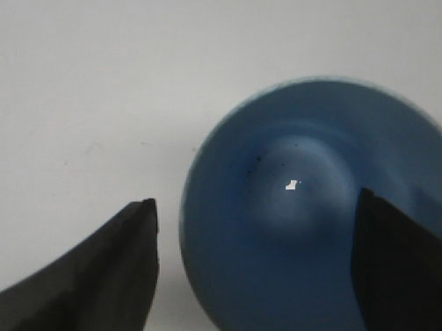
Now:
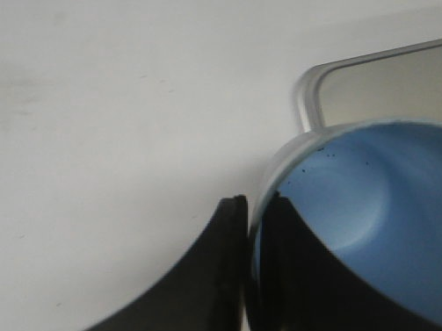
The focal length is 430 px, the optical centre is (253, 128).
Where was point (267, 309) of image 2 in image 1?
on the gripper
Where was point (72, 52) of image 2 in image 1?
out of view
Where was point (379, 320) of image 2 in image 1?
on the gripper
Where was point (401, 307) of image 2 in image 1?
on the gripper
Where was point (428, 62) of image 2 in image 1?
out of view
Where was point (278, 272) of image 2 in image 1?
on the gripper
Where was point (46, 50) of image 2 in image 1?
out of view
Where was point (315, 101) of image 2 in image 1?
out of view
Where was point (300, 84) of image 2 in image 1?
out of view
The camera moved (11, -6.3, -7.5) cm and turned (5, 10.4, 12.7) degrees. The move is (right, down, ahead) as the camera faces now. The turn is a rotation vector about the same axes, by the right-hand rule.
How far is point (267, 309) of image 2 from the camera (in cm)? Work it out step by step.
Same point in image 1: it moves with the camera, so can't triangulate
Estimated depth ≈ 9.9 cm
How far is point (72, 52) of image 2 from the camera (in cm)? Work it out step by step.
Same point in image 1: out of view, so can't triangulate
Estimated depth ≈ 29.3 cm
